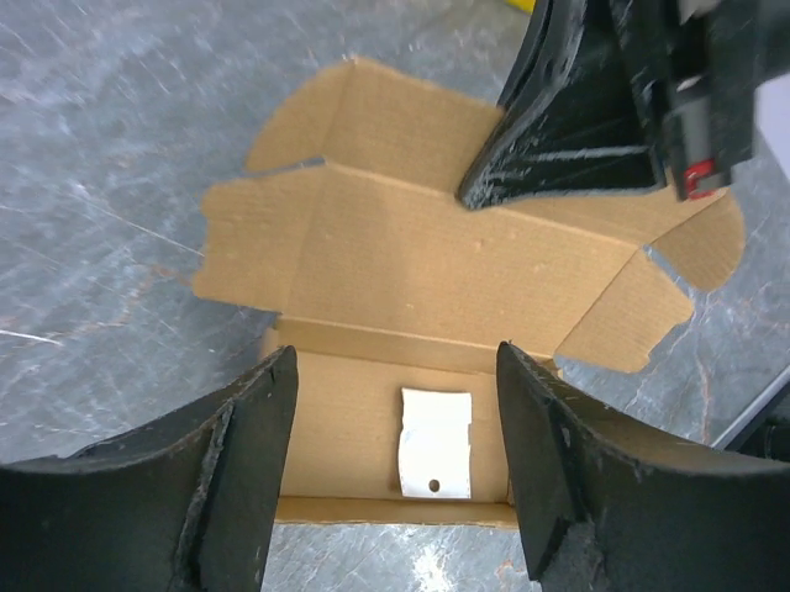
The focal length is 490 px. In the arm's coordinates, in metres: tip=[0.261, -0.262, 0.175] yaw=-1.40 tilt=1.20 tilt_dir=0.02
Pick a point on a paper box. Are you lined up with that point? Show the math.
Paper box: pixel (399, 289)
Where the gripper would land if lowered straight down: (306, 403)
Error right in the image ~ 0.036 m
Error up in the image ~ 0.056 m
Image right, in the arm's axes = (cos(yaw), sin(yaw)) = (cos(-1.40), sin(-1.40)) = (0.170, -0.985)
Image up, in the arm's axes = (-sin(yaw), cos(yaw)) = (0.985, 0.170)
Move = error right * image right + error up * image up = 0.036 * (0.170, -0.985) + 0.056 * (0.985, 0.170) = (0.061, -0.026) m
New position = tip + move = (0.261, -0.262) + (0.061, -0.026) = (0.322, -0.288) m
Distance to move = sqrt(0.061**2 + (-0.026)**2) = 0.066 m
Lined up (within 0.02 m)? 0.066 >= 0.02, so no
